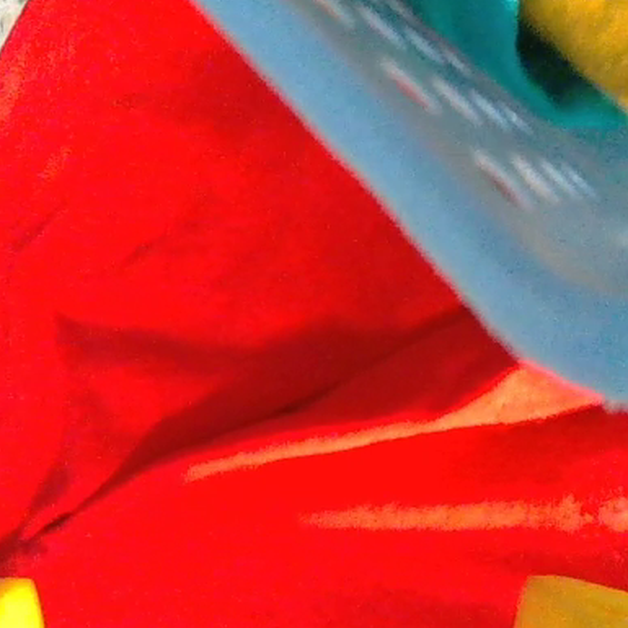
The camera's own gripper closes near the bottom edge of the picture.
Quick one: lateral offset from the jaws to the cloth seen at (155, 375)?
Best guess: 3.4 centimetres left.
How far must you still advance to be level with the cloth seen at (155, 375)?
9.7 centimetres ahead.
